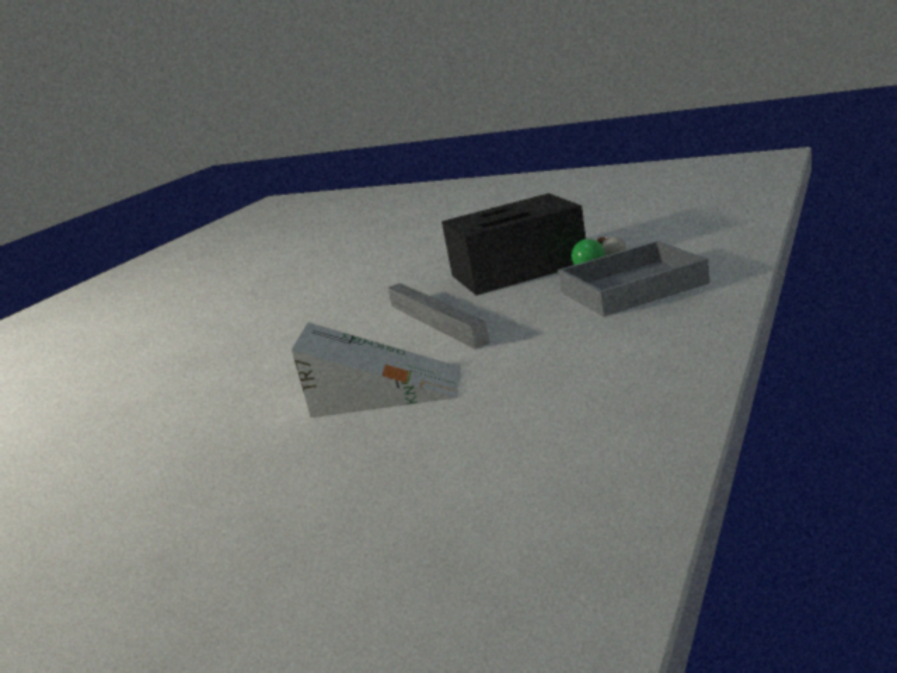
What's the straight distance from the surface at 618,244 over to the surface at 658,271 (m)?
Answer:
0.056
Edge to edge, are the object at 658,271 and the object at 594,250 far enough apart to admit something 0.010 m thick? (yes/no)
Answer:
yes
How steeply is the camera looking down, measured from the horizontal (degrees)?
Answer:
22
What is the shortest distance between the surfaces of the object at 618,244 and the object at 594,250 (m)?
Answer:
0.008
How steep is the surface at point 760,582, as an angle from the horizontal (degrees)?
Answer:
0
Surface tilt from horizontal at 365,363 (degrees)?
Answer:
26
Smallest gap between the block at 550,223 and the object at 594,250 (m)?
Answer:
0.004
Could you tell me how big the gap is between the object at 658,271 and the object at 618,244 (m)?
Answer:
0.029
